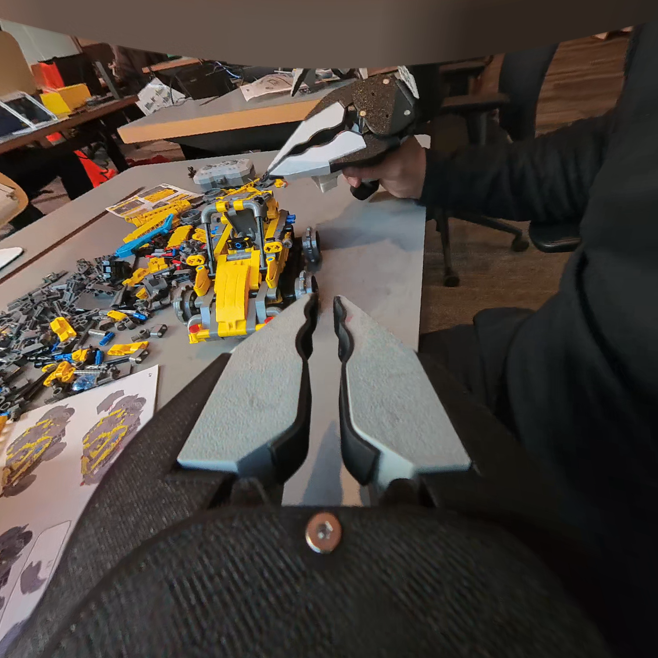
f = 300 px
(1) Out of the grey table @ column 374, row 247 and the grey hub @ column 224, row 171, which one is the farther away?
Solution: The grey hub
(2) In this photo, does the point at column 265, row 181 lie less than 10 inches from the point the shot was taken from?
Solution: No
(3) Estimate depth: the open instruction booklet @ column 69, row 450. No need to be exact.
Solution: 9 inches
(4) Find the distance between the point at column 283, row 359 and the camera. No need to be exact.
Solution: 4 inches
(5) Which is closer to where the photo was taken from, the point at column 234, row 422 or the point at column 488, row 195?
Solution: The point at column 234, row 422
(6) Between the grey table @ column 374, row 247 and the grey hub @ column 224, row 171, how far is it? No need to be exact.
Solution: 14 inches
